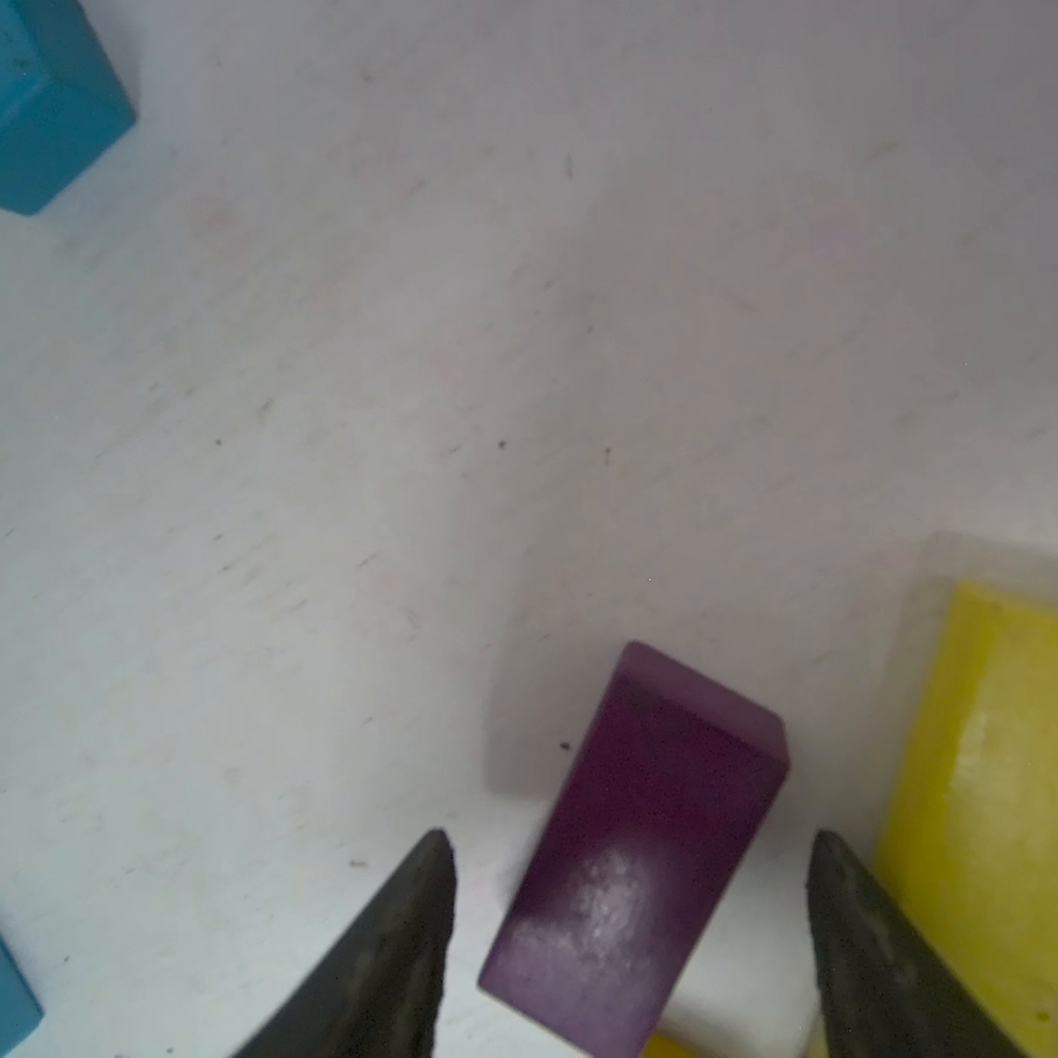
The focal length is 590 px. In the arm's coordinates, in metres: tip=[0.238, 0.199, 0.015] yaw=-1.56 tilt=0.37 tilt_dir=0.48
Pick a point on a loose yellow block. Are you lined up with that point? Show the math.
Loose yellow block: pixel (1051, 806)
Spot straight below the gripper: (622, 863)
Offset right in the image ≈ 0.058 m
Offset up in the image ≈ 0.018 m
Image right, in the arm's axes = (cos(yaw), sin(yaw)) = (cos(-1.56), sin(-1.56)) = (0.011, -1.000)
Image up, in the arm's axes = (-sin(yaw), cos(yaw)) = (1.000, 0.011)
Move = offset right * image right + offset up * image up = 0.058 * (0.011, -1.000) + 0.018 * (1.000, 0.011) = (0.019, -0.058) m
New position = tip + move = (0.238, 0.199) + (0.019, -0.058) = (0.257, 0.141) m
Distance to move = sqrt(0.019^2 + (-0.058)^2) = 0.061 m
Lined up (within 0.02 m)? 0.061 >= 0.02, so no
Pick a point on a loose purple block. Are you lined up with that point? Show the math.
Loose purple block: pixel (647, 787)
Spot straight below the gripper: (622, 863)
Offset right in the image ≈ 0.004 m
Offset up in the image ≈ 0.016 m
Image right, in the arm's axes = (cos(yaw), sin(yaw)) = (cos(-1.56), sin(-1.56)) = (0.011, -1.000)
Image up, in the arm's axes = (-sin(yaw), cos(yaw)) = (1.000, 0.011)
Move = offset right * image right + offset up * image up = 0.004 * (0.011, -1.000) + 0.016 * (1.000, 0.011) = (0.016, -0.004) m
New position = tip + move = (0.238, 0.199) + (0.016, -0.004) = (0.254, 0.195) m
Distance to move = sqrt(0.016^2 + (-0.004)^2) = 0.016 m
Lined up (within 0.02 m)? 0.016 < 0.02, so yes
